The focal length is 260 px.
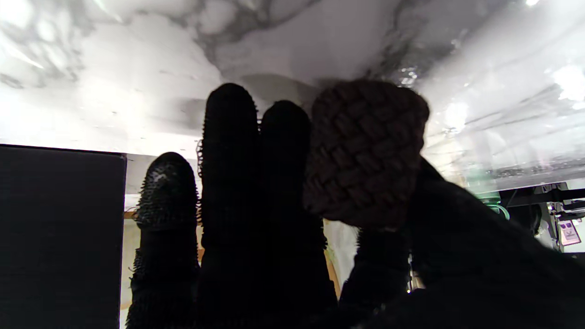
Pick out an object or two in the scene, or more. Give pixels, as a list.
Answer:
- belt (365,151)

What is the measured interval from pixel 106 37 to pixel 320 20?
54 mm

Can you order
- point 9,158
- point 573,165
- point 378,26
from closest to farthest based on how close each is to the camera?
point 378,26 → point 9,158 → point 573,165

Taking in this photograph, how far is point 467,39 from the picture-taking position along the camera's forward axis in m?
0.077

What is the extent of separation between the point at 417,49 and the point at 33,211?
175mm

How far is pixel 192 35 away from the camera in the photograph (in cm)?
6.6

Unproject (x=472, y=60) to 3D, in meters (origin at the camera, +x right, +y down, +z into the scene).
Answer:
(0.062, -0.036, 0.089)

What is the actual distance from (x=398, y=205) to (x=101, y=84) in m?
0.097

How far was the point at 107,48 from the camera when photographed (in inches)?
2.63

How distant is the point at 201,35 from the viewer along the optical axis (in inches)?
2.59

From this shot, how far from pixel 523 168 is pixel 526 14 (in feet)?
1.306

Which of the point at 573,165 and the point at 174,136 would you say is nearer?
the point at 174,136

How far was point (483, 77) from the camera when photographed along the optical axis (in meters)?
0.100

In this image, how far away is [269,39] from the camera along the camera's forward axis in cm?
7.0

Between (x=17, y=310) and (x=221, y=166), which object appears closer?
(x=221, y=166)

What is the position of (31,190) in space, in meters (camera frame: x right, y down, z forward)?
(-0.124, 0.013, 0.118)

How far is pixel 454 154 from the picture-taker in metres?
0.233

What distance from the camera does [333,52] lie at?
0.078 m
